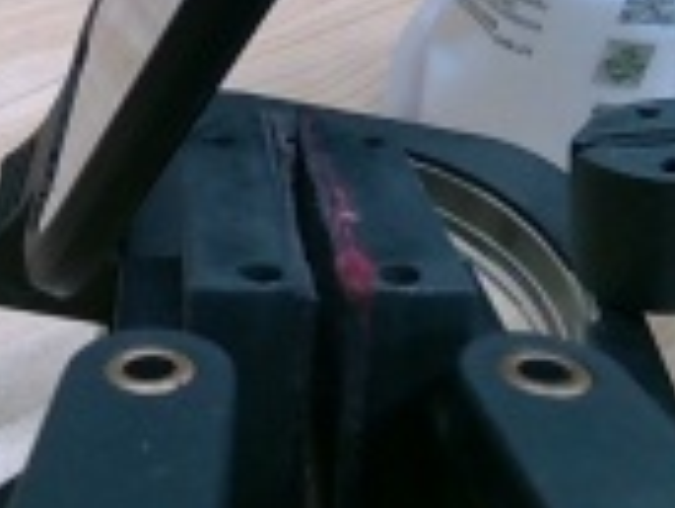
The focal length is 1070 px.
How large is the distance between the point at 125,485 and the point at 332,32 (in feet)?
1.060

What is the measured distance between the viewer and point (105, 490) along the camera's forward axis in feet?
0.200

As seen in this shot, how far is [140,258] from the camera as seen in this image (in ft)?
0.297

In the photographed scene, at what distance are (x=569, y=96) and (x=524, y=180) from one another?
110mm

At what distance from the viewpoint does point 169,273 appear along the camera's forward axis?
90 millimetres

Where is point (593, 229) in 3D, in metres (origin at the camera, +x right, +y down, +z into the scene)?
(0.033, -0.004, 0.146)

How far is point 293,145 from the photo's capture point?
0.382 feet

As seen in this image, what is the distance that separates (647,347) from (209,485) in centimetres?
9.8

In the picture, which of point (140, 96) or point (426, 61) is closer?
point (140, 96)

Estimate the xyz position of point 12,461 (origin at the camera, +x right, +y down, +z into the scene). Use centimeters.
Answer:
(-6.3, 4.0, 20.5)

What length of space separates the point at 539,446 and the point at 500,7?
0.217 metres

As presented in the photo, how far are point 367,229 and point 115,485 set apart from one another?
36mm

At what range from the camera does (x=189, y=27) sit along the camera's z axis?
0.256 ft

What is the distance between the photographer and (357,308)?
3.18 inches

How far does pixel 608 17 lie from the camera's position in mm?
260

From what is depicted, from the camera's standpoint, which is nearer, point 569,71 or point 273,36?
point 569,71

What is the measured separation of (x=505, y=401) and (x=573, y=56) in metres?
0.210

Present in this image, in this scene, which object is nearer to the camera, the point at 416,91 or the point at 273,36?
the point at 416,91

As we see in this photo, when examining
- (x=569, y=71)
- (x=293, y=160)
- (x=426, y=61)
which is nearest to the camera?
(x=293, y=160)

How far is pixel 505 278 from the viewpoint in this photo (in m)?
0.169

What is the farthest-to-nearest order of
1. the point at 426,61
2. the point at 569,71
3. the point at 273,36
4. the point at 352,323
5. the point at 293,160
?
the point at 273,36, the point at 426,61, the point at 569,71, the point at 293,160, the point at 352,323

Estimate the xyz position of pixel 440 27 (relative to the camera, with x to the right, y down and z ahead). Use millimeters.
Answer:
(27, -61, 290)

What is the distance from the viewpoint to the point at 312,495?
85 mm
